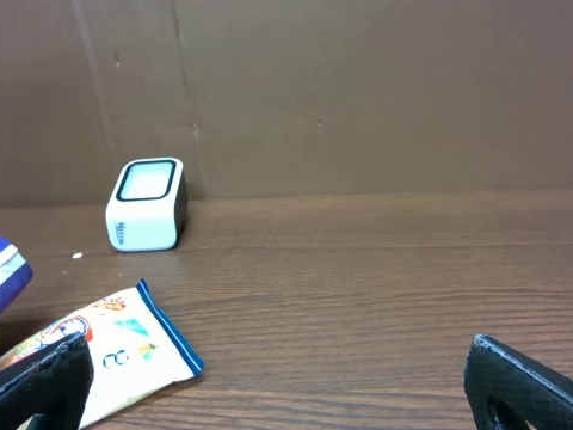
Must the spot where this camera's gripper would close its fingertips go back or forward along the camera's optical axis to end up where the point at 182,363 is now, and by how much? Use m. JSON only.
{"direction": "forward", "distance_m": 0.214}

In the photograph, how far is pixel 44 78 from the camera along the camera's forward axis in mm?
577

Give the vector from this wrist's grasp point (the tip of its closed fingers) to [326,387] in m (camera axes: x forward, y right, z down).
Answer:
(0.206, 0.034, 0.099)

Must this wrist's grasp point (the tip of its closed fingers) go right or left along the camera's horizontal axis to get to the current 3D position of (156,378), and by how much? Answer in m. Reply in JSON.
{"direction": "left", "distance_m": 0.098}

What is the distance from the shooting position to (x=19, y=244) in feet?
1.783

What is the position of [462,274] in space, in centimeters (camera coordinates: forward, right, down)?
(42.4, 19.1, 6.4)

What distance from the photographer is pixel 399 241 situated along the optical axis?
0.494m

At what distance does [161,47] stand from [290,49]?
187mm

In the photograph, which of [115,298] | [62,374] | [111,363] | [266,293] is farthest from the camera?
[266,293]

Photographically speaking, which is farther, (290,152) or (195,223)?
(290,152)

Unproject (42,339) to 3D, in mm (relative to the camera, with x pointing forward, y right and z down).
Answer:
(317, -205, 105)

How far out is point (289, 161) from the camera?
0.624 m

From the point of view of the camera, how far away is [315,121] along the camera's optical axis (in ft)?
1.947

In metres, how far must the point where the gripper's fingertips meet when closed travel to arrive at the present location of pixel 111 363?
0.263

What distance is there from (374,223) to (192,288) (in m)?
0.262

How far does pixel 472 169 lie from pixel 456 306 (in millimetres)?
316

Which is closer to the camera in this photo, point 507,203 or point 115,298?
point 115,298

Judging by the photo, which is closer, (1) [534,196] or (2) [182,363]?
(2) [182,363]

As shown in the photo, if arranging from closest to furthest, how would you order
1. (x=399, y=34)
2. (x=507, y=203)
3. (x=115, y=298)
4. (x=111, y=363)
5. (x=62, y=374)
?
(x=62, y=374) < (x=111, y=363) < (x=115, y=298) < (x=399, y=34) < (x=507, y=203)

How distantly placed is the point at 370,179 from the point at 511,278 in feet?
0.891

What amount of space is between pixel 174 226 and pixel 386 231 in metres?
0.277

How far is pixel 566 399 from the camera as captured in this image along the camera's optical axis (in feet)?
0.213

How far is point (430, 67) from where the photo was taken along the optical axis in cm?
55.3

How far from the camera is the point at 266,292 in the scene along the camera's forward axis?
415 millimetres

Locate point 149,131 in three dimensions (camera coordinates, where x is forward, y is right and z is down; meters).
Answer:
(0.610, -0.218, -0.132)

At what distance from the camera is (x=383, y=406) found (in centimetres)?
28.4

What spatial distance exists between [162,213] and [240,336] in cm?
20.4
